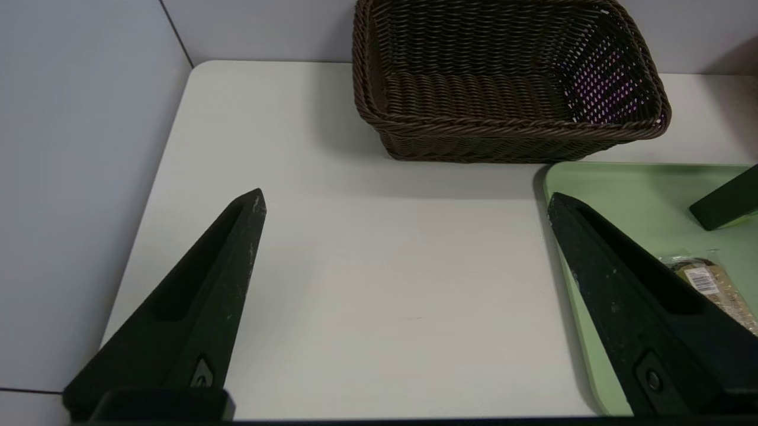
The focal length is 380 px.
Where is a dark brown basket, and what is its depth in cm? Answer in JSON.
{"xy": [498, 80], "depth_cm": 49.3}
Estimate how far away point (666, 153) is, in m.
0.457
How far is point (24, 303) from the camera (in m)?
0.269
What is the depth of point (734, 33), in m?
0.475
